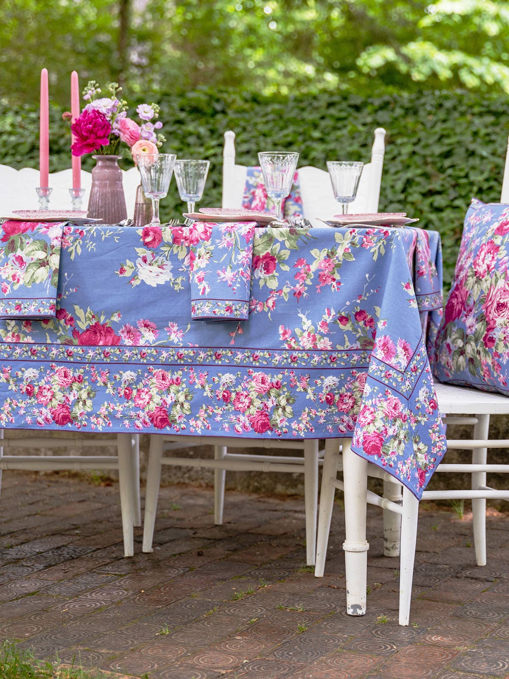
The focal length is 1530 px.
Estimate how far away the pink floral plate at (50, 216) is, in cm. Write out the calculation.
Endpoints: (1, 217), (102, 218)
Real size ≈ 25.1 cm
Size in pixels = √((102 - 1)² + (218 - 217)²) = 101 px
Depth = focal length · real size / size in pixels = 1530 · 25.1 / 101 = 380.2 cm
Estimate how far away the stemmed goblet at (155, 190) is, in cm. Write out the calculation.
Endpoints: (156, 154), (156, 226)
Real size ≈ 18.4 cm
Size in pixels = 226 - 154 = 72 px
Depth = focal length · real size / size in pixels = 1530 · 18.4 / 72 = 391.0 cm
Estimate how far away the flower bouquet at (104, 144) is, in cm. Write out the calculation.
Endpoints: (113, 82), (113, 223)
Real size ≈ 39.0 cm
Size in pixels = 223 - 82 = 141 px
Depth = focal length · real size / size in pixels = 1530 · 39.0 / 141 = 423.2 cm
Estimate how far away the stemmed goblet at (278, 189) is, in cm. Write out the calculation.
Endpoints: (279, 151), (278, 218)
Real size ≈ 17.2 cm
Size in pixels = √((279 - 278)² + (218 - 151)²) = 67 px
Depth = focal length · real size / size in pixels = 1530 · 17.2 / 67 = 392.8 cm
